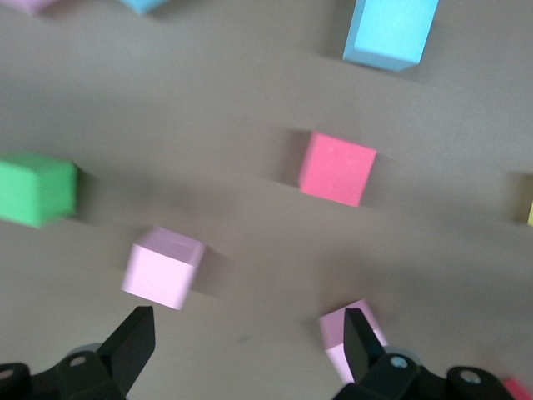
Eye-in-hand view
Shifting the green cube seen at 37,183 onto where the light blue block seen at 389,29 is means going, along the camera's axes, 34.6 centimetres right, 13.3 centimetres up and 4.9 centimetres back.
Horizontal direction the dimpled foam pink cube seen at 331,322 must be moved in the image to align with the gripper: left.
The answer for where the green cube seen at 37,183 is vertically in the image relative to the dimpled foam pink cube seen at 331,322 is up.
The way the green cube seen at 37,183 must go, vertically in the frame, to land at the pink block seen at 165,257 is down.
